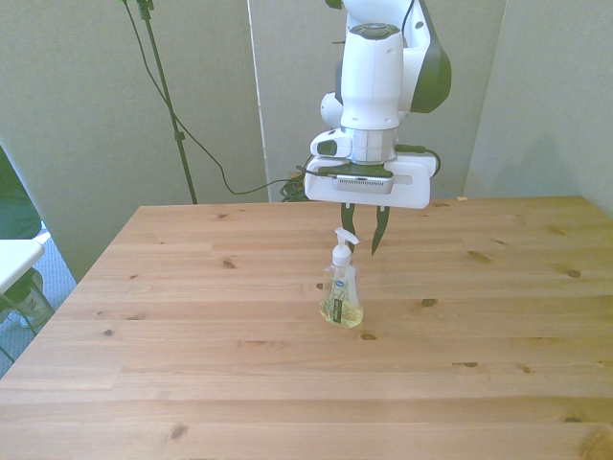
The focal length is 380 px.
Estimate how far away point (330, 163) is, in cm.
57.7
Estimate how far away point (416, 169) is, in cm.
55.7
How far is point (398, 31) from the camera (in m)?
0.493
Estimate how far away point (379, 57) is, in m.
0.484
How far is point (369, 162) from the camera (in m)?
0.558
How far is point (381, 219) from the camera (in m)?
0.616
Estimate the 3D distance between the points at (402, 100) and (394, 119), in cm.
7.5
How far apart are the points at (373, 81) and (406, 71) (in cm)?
10.2
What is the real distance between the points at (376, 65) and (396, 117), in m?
0.080
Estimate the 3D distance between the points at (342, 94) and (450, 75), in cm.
17.6
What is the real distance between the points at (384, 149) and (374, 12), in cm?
31.3
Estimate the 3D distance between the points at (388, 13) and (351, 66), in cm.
25.6
